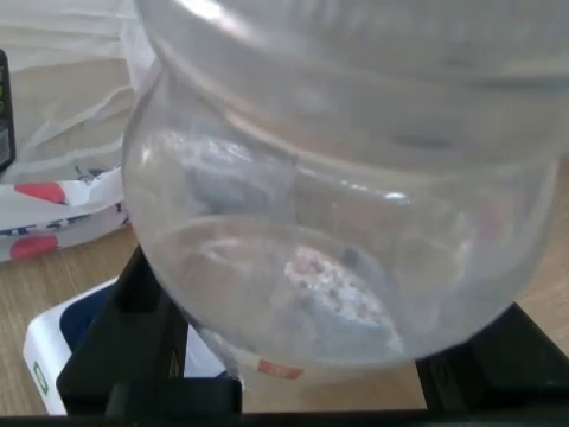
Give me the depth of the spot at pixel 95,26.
The spot at pixel 95,26 sits about 32.7 cm away.
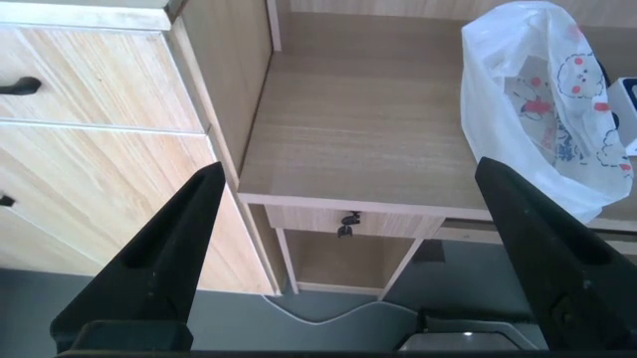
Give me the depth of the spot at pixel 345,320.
The spot at pixel 345,320 sits about 106.9 cm away.
